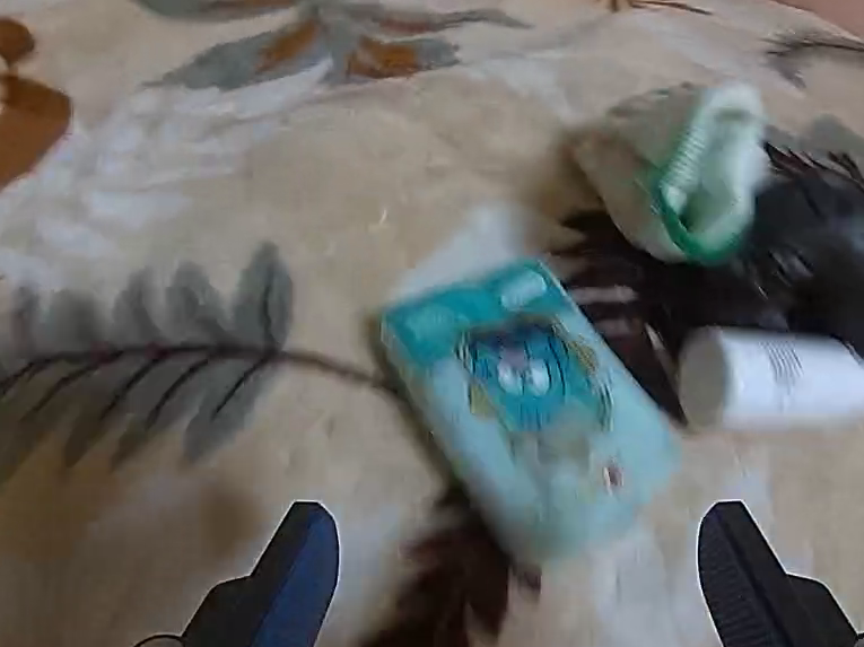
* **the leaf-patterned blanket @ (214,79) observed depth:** 23.6cm
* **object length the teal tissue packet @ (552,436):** 7.8cm
